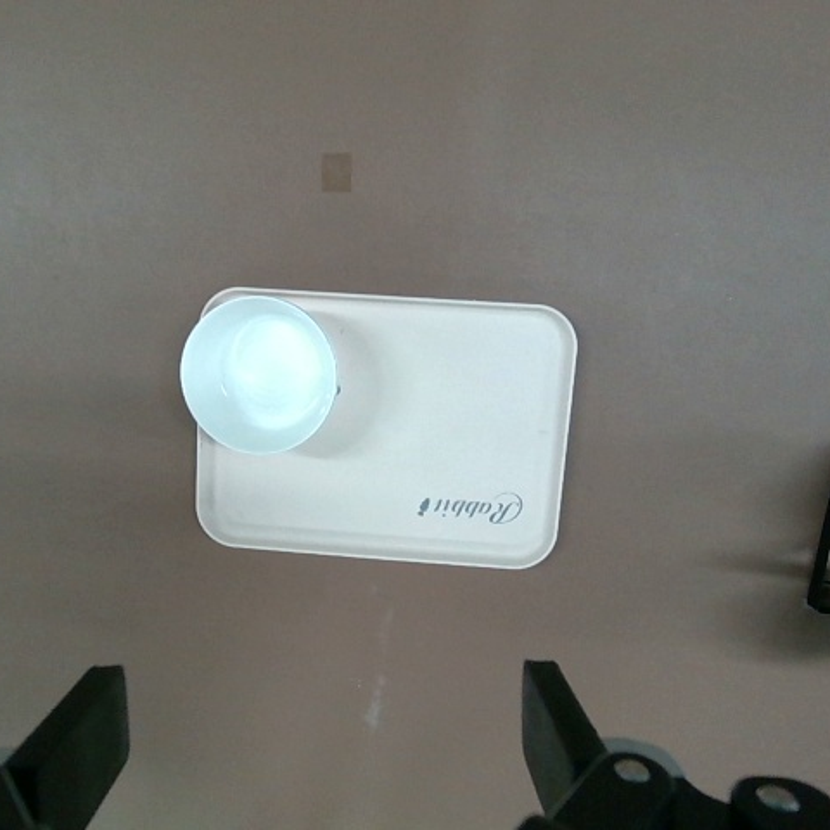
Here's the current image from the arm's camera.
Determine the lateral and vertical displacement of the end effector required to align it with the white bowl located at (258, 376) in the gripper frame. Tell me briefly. Approximately 8.1 centimetres to the left and 6.6 centimetres up.
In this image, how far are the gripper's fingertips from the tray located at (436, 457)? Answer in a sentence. The fingertips are 40.5 centimetres from the tray.
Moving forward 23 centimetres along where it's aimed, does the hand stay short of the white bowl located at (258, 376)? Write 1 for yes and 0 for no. 1
